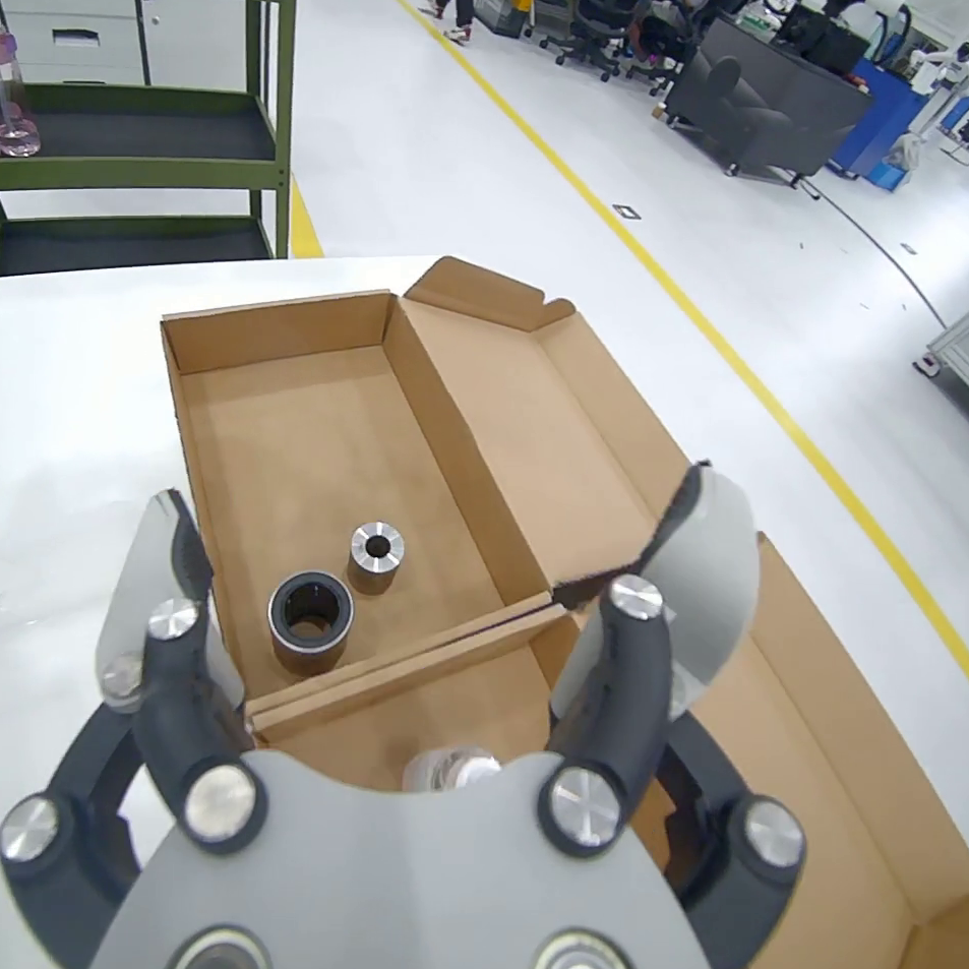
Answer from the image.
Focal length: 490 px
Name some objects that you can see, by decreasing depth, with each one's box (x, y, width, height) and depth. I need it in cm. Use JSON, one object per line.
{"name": "silver metal cylinder", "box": [347, 521, 58, 73], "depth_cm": 34.9}
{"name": "silver metal cylinder", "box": [267, 570, 87, 106], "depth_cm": 32.3}

